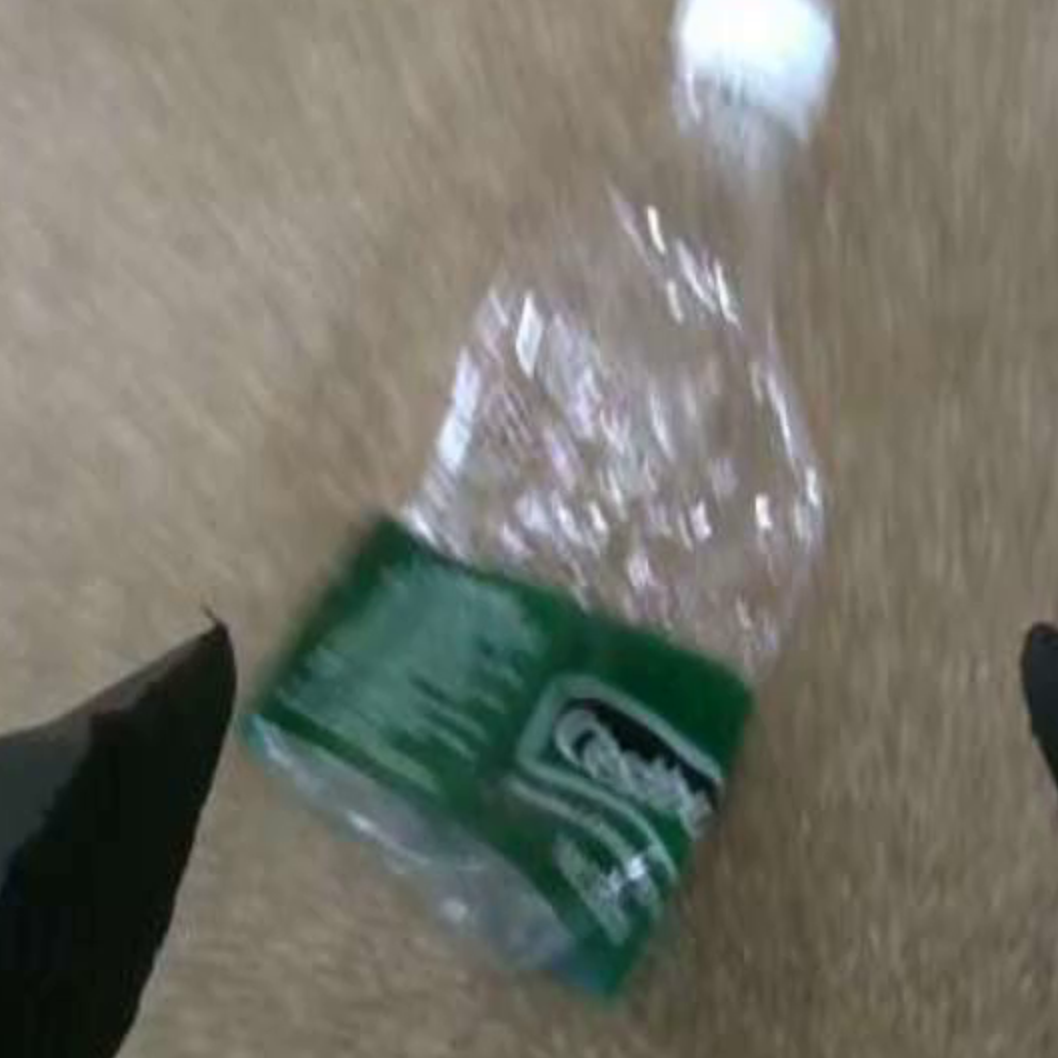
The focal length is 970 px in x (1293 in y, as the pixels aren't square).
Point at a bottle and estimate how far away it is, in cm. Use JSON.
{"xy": [515, 693], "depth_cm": 17.3}
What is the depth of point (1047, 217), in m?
0.21
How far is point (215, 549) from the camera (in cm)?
21.4
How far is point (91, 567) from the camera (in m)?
0.22
